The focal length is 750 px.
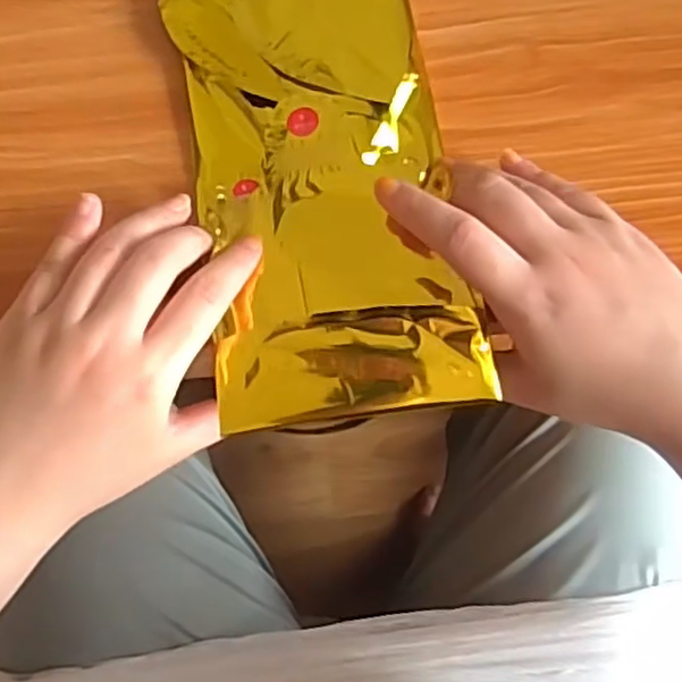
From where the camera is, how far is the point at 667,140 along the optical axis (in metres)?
0.376

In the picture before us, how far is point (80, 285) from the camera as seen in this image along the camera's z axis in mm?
305

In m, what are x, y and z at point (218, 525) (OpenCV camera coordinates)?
(-0.087, 0.131, 0.541)

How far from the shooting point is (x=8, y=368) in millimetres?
303

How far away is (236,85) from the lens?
36.7 centimetres

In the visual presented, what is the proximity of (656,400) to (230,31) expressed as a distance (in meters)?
0.269

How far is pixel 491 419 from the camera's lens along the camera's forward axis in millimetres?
570

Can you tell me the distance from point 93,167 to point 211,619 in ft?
0.967

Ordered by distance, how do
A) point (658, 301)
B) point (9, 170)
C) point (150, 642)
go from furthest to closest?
point (150, 642)
point (9, 170)
point (658, 301)

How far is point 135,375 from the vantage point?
303 mm

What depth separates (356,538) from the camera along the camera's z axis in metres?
1.110

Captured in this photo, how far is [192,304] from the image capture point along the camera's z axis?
1.016ft

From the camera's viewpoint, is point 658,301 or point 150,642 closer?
point 658,301

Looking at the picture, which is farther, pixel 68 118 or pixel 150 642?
pixel 150 642

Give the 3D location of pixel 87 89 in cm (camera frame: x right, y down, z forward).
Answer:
(-12.7, -12.7, 37.3)

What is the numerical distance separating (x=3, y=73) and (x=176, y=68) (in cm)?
8.6

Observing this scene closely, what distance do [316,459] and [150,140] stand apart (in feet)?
2.502

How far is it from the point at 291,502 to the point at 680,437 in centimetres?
82.7

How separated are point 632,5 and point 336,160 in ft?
0.618

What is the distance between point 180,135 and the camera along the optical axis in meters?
0.367

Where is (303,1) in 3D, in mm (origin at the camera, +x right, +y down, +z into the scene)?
(-20, -178, 387)

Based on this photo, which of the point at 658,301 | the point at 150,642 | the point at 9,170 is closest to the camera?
the point at 658,301
